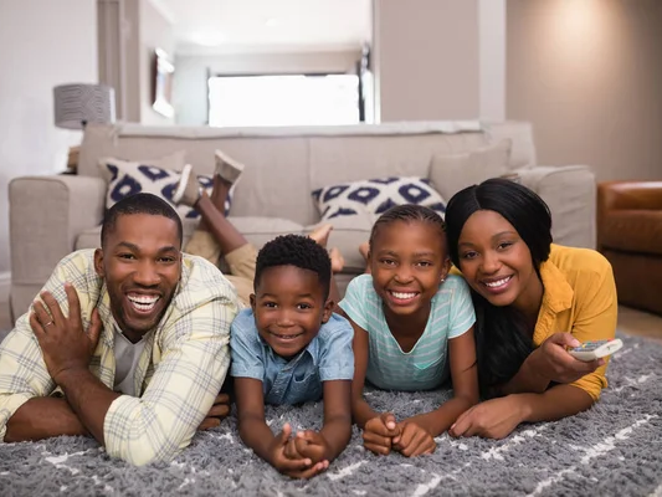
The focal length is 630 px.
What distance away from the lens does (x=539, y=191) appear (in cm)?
231

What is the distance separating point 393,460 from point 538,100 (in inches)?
215

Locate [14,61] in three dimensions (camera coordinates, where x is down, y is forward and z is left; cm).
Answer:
(-115, 382, 194)

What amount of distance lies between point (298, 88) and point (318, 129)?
7023 millimetres

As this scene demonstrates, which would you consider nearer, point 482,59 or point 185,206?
point 185,206

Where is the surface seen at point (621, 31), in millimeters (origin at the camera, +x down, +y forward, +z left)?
(-2037, 5917, -2731)

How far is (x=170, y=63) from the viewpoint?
8.42 m

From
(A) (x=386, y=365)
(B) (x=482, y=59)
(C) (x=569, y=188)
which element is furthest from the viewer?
(B) (x=482, y=59)

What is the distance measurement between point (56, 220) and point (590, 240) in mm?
1930

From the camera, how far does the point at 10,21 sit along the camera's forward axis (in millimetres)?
3710

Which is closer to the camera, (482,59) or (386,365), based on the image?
(386,365)

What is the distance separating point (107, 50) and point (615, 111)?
5.09 metres

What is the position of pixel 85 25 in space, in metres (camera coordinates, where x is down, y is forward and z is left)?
(-1.79, 5.00, 1.97)

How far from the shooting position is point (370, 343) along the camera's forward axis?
1485 millimetres

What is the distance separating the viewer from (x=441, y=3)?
441cm

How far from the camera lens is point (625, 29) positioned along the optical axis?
19.4 ft

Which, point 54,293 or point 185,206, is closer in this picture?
point 54,293

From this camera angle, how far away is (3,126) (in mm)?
3667

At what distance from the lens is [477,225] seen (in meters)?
1.31

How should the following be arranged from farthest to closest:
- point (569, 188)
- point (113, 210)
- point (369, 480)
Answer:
point (569, 188) > point (113, 210) > point (369, 480)

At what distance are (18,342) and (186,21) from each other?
7.64 metres

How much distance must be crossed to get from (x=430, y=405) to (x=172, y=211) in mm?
739

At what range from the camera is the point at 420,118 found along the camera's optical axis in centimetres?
453
